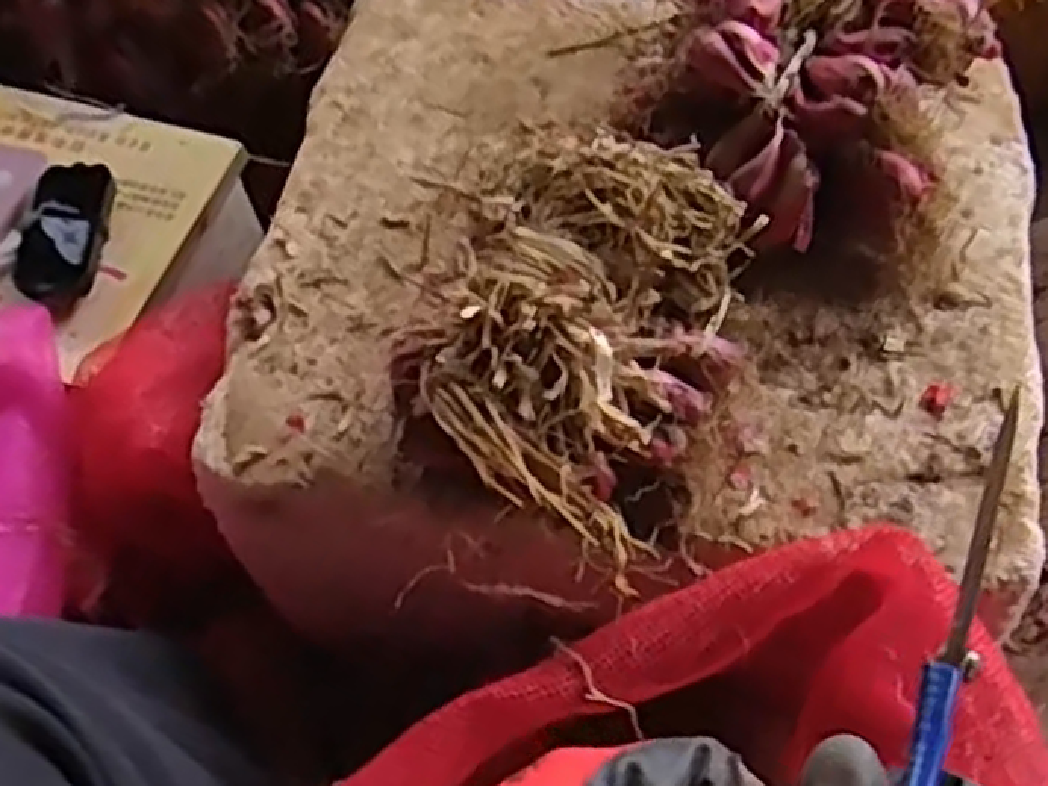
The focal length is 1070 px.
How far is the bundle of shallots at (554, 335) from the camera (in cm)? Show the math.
Edges: (688, 145), (533, 517)
True span ≈ 19.3 cm
Span in the image = √((688 - 533)² + (517 - 145)²) = 403 px
Depth = focal length × true span / span in the image = 1070 × 19.3 / 403 = 51.2 cm
